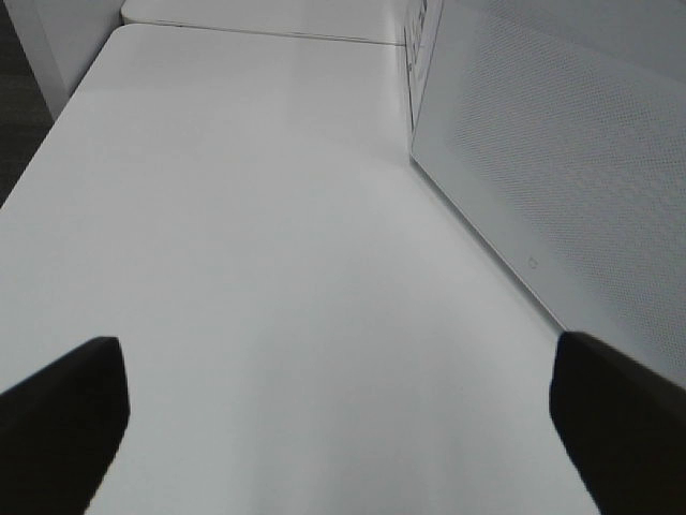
**Where along the depth axis is pixel (478, 494), counting from the camera (centimeters)?**
32.8

**Please give distance of pixel (159, 174) from pixel (259, 289). In centimeters, please.**
16.7

**Please tell me the depth of pixel (593, 443) as seen from the camera. In centimeters, please.**
10.5

**Distance between pixel (273, 367) and pixel (522, 346) please
In centimeters, please.**
18.8

**What's the depth of pixel (273, 367) in this frame (centimeters)?**
37.4

**Of the two, pixel (159, 174) and pixel (522, 346), which one is farther back?**
pixel (159, 174)

**Would you say pixel (555, 450) is behind pixel (259, 289), depth-wise, from the camera's view?**
No.

